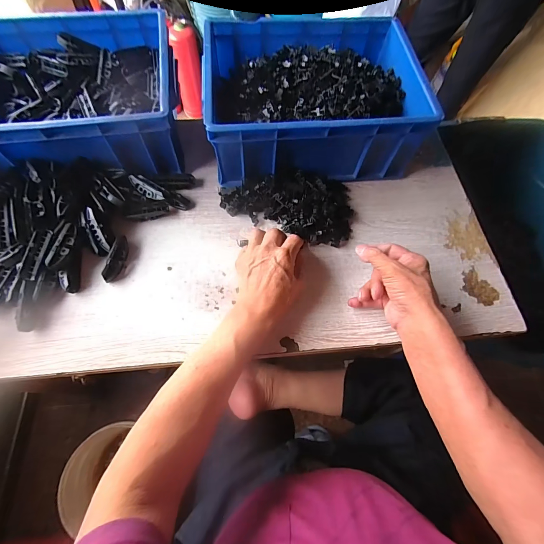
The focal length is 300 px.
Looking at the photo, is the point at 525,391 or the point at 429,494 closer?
the point at 429,494

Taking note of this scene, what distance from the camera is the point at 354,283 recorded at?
446 millimetres

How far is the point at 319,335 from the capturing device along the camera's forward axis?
410 mm

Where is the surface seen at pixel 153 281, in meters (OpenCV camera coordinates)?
(-0.175, 0.014, 0.441)

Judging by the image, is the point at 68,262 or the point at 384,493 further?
the point at 68,262

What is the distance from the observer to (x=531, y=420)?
1191mm

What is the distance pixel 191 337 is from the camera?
40.7 cm

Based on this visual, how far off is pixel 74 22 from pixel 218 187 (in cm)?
36.3

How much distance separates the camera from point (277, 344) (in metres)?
0.402

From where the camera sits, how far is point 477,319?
42.6 cm

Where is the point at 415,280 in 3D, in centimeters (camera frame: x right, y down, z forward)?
(17.0, 1.0, 35.0)

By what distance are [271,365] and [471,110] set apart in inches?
64.99

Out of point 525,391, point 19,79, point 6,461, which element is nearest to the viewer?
point 19,79

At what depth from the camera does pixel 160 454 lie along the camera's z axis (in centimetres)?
28.5

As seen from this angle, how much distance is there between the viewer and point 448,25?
1.137 meters

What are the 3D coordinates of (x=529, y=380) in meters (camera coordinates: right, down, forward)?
(1.034, 0.437, 1.192)

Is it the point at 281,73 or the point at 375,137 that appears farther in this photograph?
the point at 281,73

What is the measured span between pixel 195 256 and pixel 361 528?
37.8 cm

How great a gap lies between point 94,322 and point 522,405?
5.133ft

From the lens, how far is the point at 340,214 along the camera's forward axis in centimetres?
47.7

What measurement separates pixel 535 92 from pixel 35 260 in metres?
1.882

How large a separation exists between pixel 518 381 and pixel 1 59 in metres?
1.820

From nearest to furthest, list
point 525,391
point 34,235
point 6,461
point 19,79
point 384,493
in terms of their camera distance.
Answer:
point 384,493, point 34,235, point 19,79, point 6,461, point 525,391
